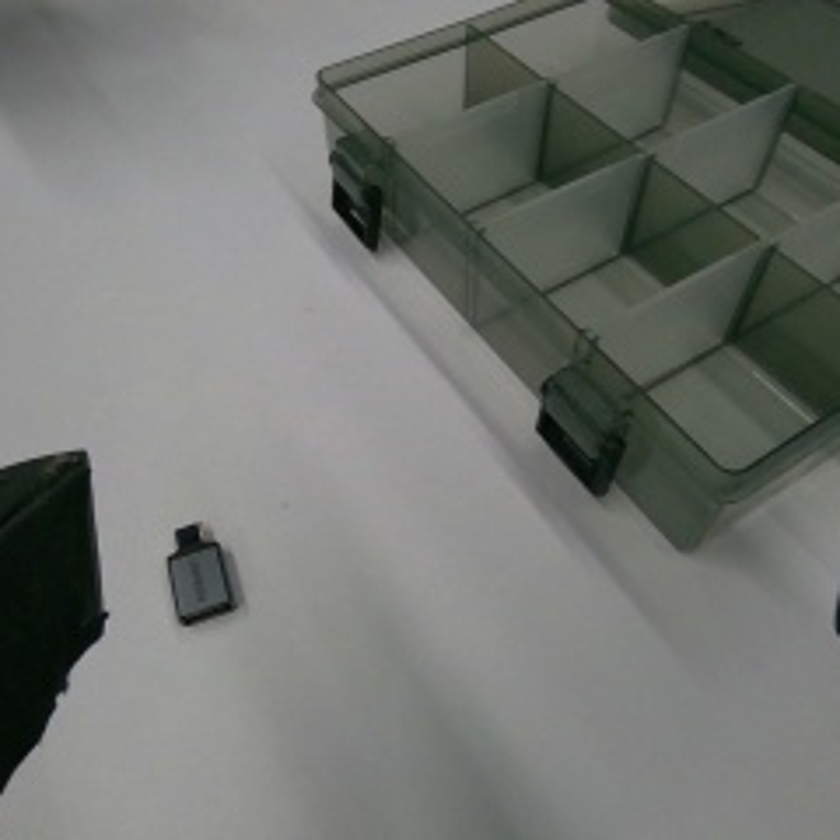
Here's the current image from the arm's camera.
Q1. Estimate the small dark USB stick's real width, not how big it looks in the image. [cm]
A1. 1.5 centimeters

